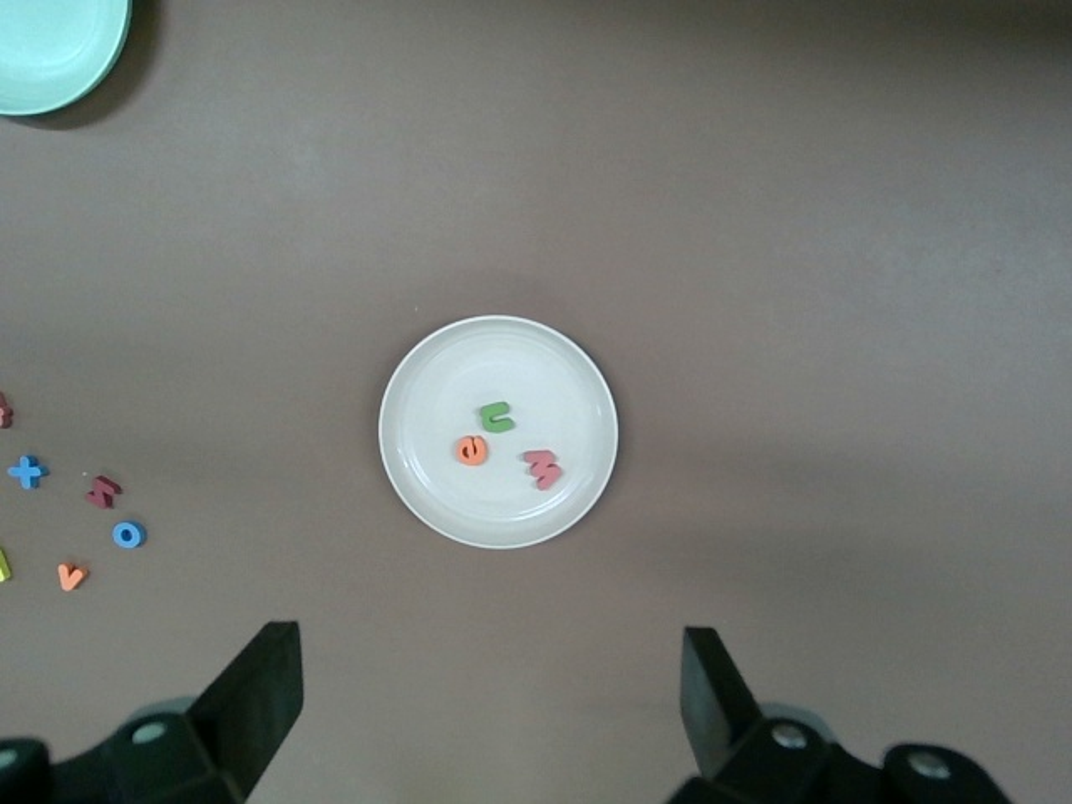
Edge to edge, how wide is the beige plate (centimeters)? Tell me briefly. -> Around 20 centimetres, I'd say.
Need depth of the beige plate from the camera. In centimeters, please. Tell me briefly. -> 57 centimetres.
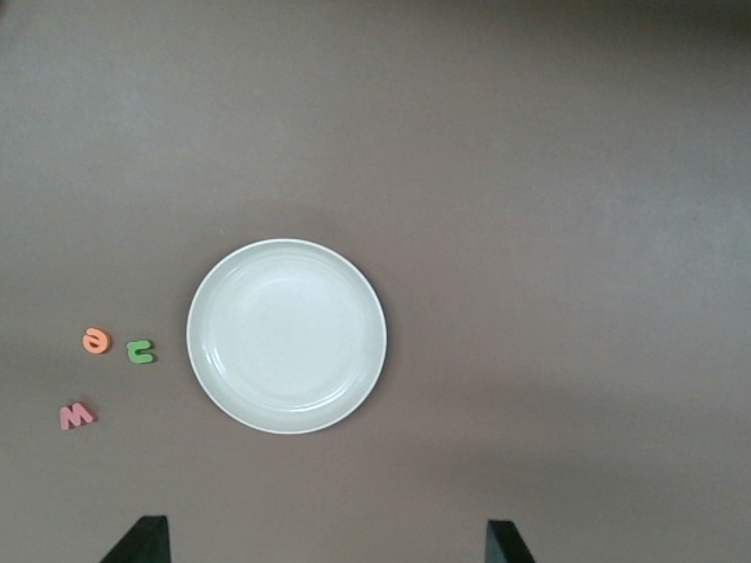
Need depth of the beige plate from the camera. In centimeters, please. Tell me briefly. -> 55 centimetres.
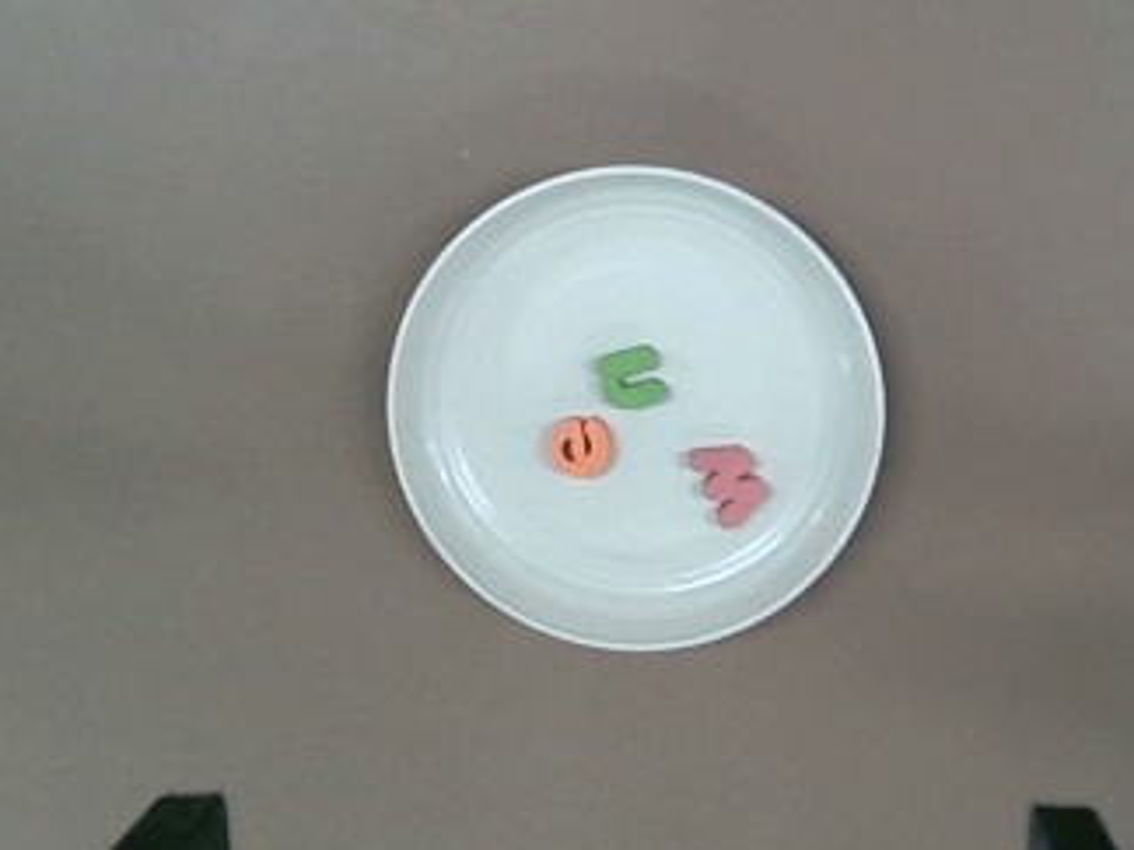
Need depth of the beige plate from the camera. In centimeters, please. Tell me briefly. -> 56 centimetres.
